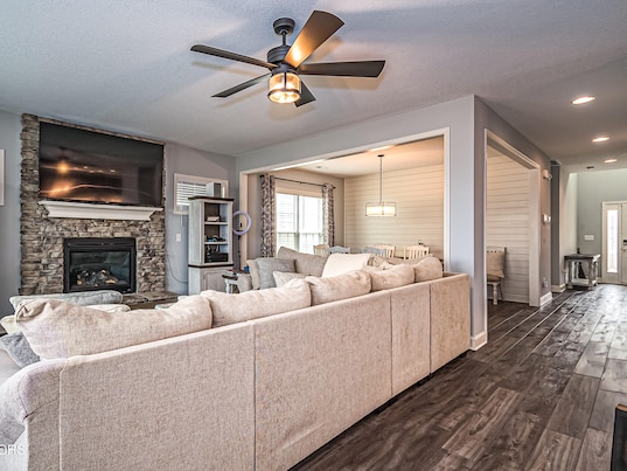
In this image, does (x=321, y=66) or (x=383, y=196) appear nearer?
(x=321, y=66)

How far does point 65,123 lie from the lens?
485cm

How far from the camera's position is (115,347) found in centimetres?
128

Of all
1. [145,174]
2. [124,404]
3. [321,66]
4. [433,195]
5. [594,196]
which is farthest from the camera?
[594,196]

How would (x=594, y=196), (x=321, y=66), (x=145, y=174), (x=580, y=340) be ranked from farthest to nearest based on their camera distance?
(x=594, y=196) > (x=145, y=174) > (x=580, y=340) > (x=321, y=66)

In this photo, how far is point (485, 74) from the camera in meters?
3.47

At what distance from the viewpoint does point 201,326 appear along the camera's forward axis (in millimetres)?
1564

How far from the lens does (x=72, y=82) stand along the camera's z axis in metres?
3.56

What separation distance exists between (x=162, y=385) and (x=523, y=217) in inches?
266

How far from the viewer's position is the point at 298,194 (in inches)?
330

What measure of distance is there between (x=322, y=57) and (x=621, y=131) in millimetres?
4953

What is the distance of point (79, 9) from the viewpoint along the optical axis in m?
2.39

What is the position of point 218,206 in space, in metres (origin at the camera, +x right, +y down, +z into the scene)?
(-1.77, -0.54, 6.59)

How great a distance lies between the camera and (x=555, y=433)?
2.33 meters

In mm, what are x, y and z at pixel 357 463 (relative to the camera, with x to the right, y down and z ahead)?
(234, 1219, 1930)

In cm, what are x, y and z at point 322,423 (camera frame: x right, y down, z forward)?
(5, 105, 200)

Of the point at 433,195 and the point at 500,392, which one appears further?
the point at 433,195

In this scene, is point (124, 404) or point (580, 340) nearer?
point (124, 404)

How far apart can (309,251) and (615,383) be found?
21.3 feet

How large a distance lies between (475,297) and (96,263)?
5.18 m

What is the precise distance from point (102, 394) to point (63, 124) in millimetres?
5023

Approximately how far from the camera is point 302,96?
3036 mm

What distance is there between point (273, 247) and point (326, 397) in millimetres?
5400
